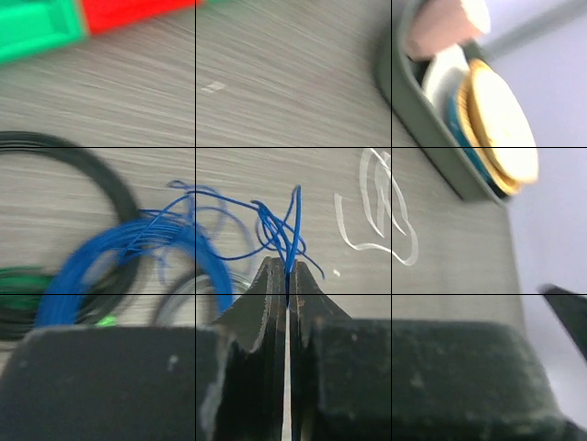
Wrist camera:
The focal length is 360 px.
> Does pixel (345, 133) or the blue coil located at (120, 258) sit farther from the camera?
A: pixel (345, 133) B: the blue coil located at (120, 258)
A
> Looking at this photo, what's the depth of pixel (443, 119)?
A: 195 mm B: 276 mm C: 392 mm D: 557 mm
D
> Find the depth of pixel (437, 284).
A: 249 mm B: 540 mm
B
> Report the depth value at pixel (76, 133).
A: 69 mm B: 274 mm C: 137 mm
B
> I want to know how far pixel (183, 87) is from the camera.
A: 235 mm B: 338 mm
B
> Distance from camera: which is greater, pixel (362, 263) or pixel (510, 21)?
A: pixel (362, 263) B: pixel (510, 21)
B
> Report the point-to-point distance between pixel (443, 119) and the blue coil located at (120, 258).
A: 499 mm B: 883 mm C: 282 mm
A
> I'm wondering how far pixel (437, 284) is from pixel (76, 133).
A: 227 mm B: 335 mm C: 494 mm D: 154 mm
C
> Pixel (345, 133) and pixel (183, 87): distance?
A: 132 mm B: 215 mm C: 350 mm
B
